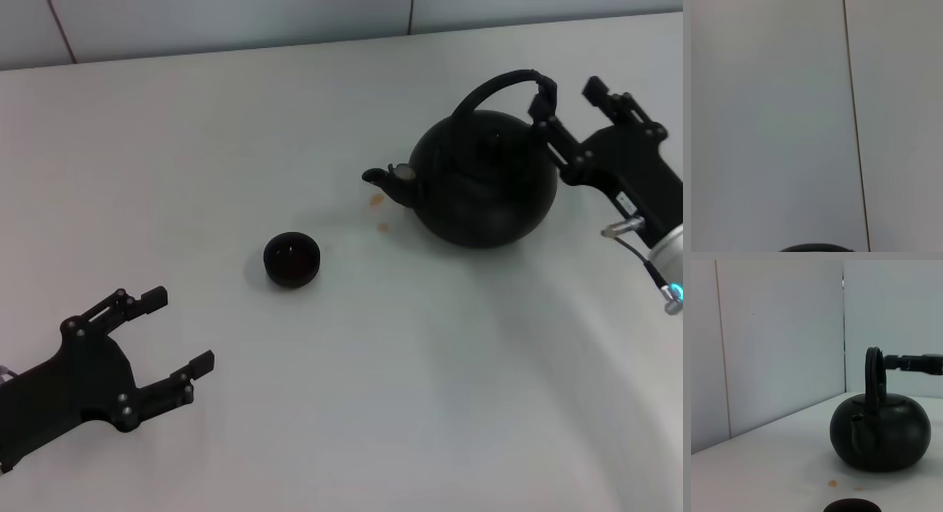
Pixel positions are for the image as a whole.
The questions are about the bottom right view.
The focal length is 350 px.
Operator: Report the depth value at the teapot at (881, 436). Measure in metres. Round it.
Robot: The depth is 0.41 metres.
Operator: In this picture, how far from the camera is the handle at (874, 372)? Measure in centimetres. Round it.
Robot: I'd say 41 centimetres.
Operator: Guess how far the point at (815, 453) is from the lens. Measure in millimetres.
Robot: It's roughly 530 millimetres from the lens.
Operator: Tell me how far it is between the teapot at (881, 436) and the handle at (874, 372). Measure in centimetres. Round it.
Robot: Roughly 7 centimetres in a straight line.
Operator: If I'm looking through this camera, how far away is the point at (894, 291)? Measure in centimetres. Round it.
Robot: It's about 84 centimetres away.
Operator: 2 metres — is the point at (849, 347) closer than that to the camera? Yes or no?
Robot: Yes.
